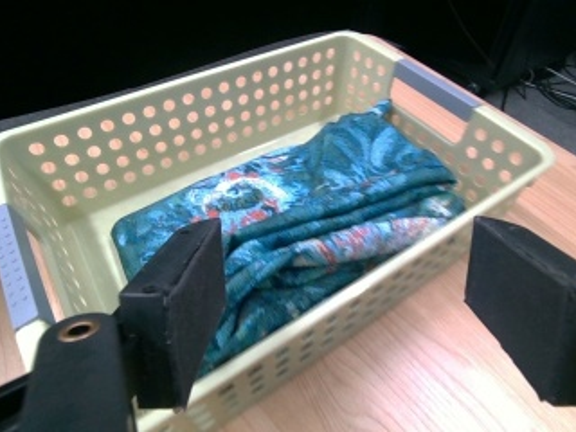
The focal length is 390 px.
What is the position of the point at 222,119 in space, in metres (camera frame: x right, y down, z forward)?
(-0.053, -0.079, 0.324)

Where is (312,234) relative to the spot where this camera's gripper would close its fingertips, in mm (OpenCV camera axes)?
(-3, 3, 79)

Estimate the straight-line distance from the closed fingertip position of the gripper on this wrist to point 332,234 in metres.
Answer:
0.08

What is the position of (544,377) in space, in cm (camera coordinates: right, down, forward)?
(4.8, 3.0, 7.1)

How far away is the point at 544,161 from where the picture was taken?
9.05 inches

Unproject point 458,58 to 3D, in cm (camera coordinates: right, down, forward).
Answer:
(68.0, -62.9, 152.0)

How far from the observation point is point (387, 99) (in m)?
0.32

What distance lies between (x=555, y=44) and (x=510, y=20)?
1.388ft

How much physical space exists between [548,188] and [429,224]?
0.645 feet

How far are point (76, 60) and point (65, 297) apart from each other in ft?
4.35

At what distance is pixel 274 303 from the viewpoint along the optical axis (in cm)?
18.4

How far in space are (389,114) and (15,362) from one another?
1.051 ft

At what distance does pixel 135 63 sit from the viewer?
4.508 feet

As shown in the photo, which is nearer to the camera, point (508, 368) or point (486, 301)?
point (486, 301)

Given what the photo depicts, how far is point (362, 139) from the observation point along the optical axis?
283 mm

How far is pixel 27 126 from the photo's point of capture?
0.826 ft

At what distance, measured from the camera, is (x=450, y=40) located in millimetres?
1494

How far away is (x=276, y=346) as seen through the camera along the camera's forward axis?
15.7cm

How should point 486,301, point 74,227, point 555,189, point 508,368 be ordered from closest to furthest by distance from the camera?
point 486,301 < point 508,368 < point 74,227 < point 555,189

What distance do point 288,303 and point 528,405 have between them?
0.508ft

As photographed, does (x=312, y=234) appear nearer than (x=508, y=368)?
Yes

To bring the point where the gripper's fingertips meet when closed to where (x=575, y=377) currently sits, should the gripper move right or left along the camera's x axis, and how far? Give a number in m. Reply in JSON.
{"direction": "right", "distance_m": 0.037}

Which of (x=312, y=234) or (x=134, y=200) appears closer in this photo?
(x=312, y=234)

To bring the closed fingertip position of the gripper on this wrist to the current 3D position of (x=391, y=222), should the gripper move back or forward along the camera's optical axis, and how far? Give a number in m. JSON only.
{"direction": "forward", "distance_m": 0.092}

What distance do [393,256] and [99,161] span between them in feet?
0.71

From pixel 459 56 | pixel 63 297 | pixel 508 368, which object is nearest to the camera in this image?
pixel 63 297

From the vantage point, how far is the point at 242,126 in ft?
1.12
